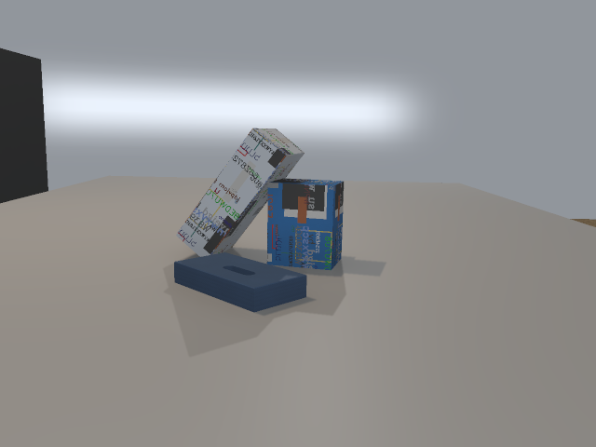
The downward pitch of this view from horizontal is 10 deg.
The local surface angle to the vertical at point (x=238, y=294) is 0 deg.
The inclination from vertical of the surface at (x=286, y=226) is 0 deg.
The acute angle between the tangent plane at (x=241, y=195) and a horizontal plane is 90 deg.
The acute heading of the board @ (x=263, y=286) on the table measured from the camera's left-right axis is 45 deg.
